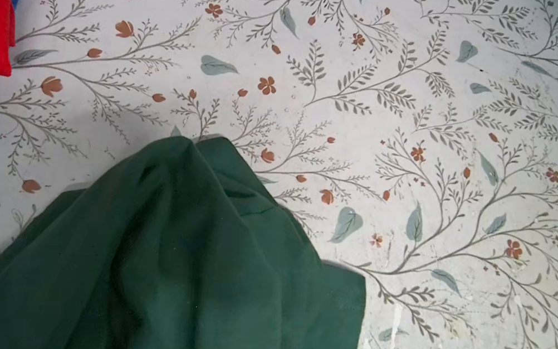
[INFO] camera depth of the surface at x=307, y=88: 33.3 centimeters.
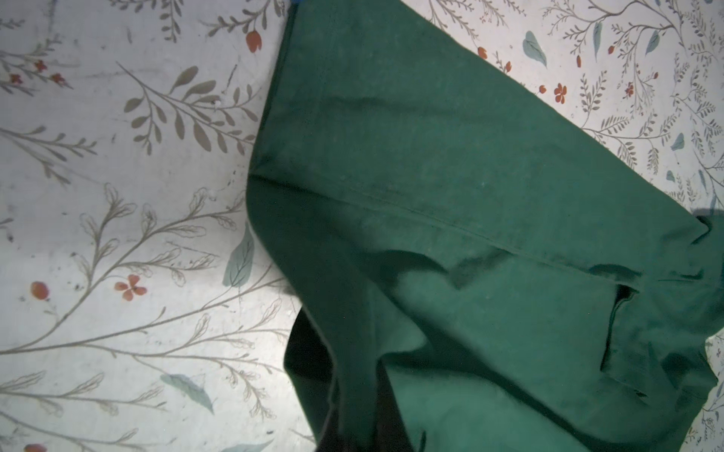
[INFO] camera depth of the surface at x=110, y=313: 12.5 centimeters.
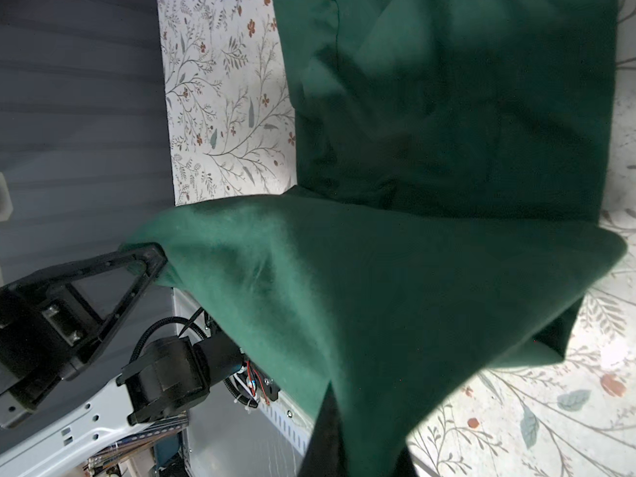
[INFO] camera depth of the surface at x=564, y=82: 15.6 centimeters.
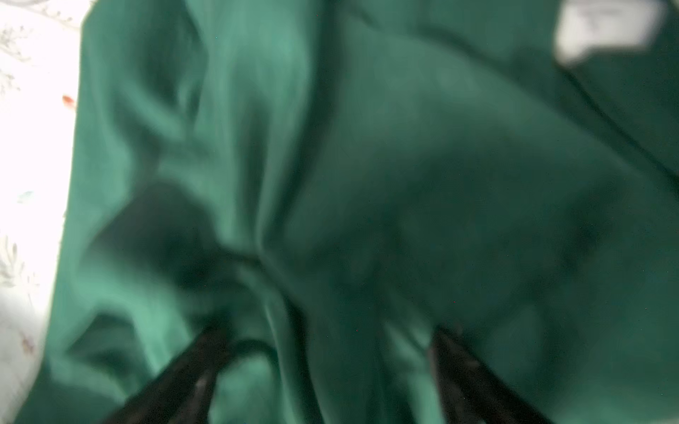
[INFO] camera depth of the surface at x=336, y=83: 8.3 centimeters.
